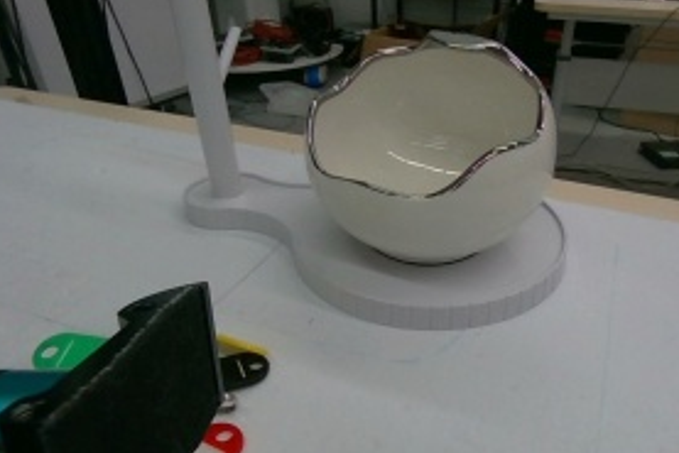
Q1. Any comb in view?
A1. No.

Q2. Is there a bowl in view?
A2. Yes.

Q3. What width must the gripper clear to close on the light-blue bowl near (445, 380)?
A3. Light-blue bowl not found.

